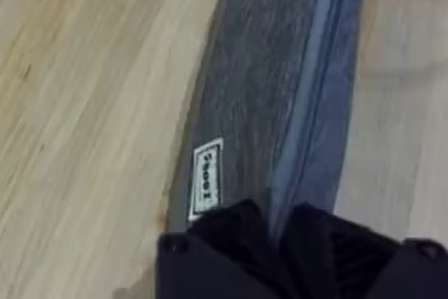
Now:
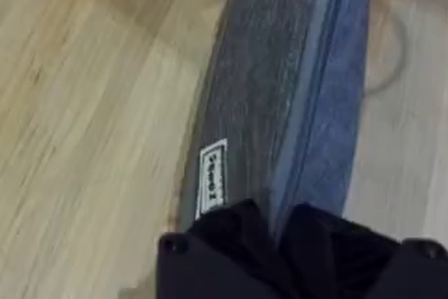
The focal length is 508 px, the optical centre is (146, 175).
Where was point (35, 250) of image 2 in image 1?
[22, 249]
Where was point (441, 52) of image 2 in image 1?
[427, 57]
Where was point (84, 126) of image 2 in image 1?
[73, 124]
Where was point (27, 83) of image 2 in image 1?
[16, 80]
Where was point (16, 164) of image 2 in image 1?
[3, 161]
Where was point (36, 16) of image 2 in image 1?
[26, 13]
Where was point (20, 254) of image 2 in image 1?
[6, 253]
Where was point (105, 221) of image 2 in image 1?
[93, 220]
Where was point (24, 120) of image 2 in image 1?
[12, 118]
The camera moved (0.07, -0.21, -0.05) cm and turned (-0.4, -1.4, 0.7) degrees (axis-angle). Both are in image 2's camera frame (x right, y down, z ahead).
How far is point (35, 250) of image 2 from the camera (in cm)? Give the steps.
Match in image 1: (22, 249)
Lens distortion: small
With the camera's turn undone = (22, 249) rotated by (0.4, 1.4, -0.7) degrees = (36, 246)
Shift in y = 246 − 250 = -4 px, too small to triangulate
Depth by eye ≈ 26.0 cm
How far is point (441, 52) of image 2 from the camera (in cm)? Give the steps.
Match in image 1: (427, 57)
Lens distortion: small
With the camera's turn undone = (427, 57) rotated by (0.4, 1.4, -0.7) degrees = (442, 48)
Shift in y = 48 − 52 = -4 px, too small to triangulate
Depth by eye ≈ 33.5 cm
